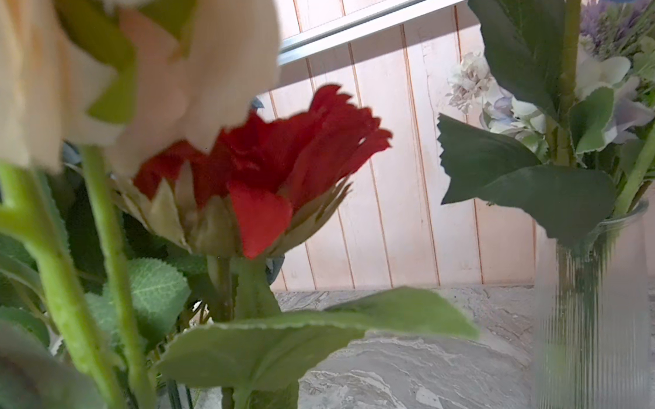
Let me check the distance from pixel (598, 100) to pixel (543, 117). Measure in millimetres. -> About 33 mm.
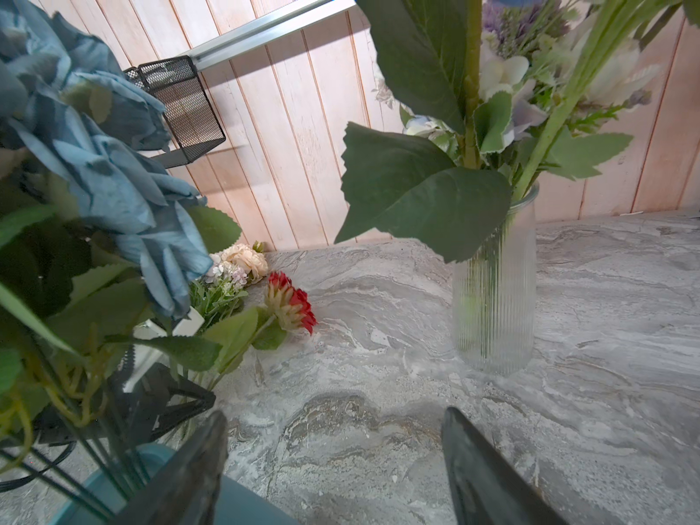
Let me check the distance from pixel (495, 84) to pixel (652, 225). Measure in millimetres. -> About 450 mm.
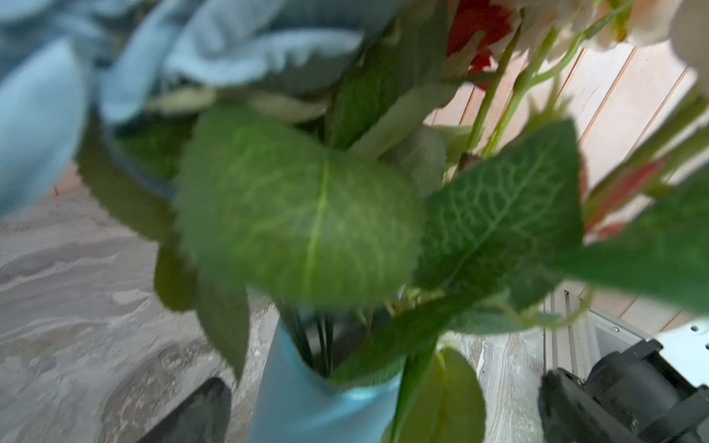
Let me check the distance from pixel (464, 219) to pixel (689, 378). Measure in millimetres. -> About 366 mm.
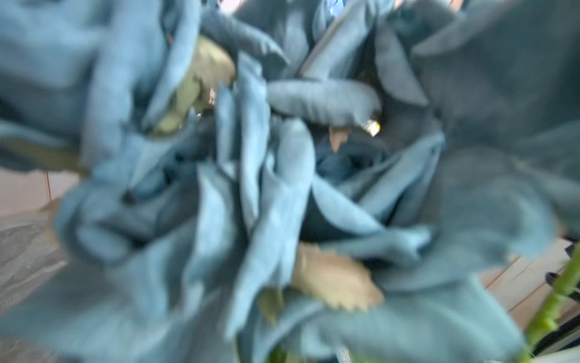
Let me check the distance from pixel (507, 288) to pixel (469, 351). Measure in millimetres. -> About 731 mm.
